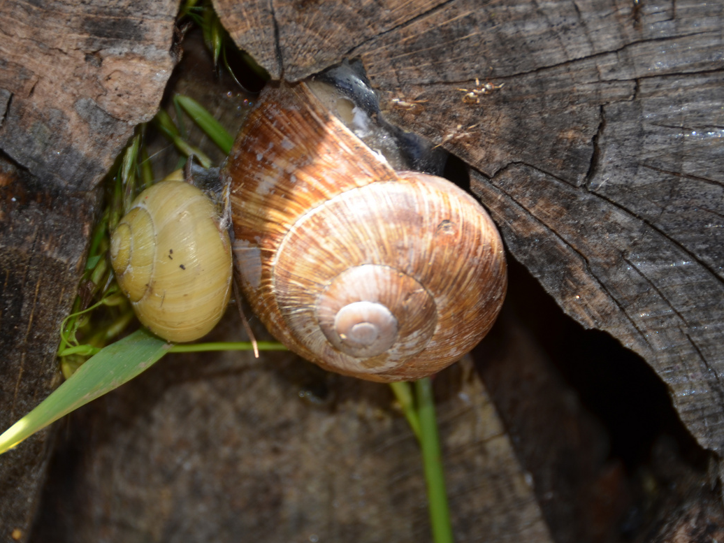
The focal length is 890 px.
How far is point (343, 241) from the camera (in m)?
0.107
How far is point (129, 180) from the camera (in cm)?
12.1
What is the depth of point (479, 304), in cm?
11.1
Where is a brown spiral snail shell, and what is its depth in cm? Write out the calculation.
Location: (356, 247)
Endpoints: (238, 135), (466, 352)
Span in pixels = sqrt((466 - 238)^2 + (352 - 135)^2) = 315 px
True span: about 3.9 cm
Distance = focal length * true span / span in pixels = 890 * 3.9 / 315 = 11.0 cm
